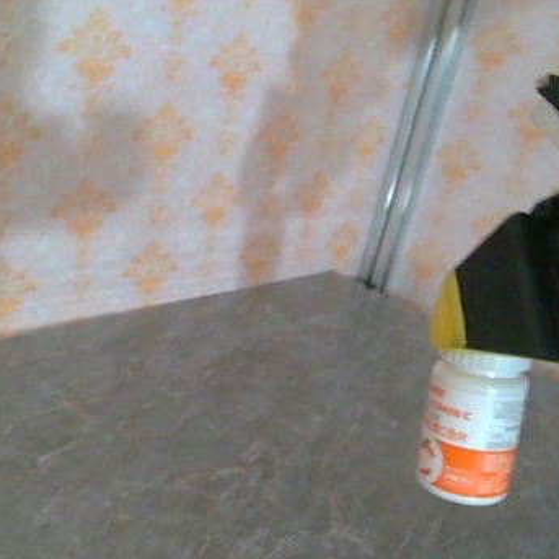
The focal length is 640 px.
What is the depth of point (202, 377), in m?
0.514
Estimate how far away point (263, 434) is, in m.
0.459
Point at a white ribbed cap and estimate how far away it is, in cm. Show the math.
Position in the image: (488, 369)
Edge pixels: (443, 358), (527, 370)
Apparent size = sqrt((527 - 443)^2 + (370 - 358)^2) = 85 px
Actual size: about 3.6 cm
Distance from the camera = focal length * actual size / apparent size = 640 * 3.6 / 85 = 27.1 cm
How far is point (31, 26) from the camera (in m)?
0.437
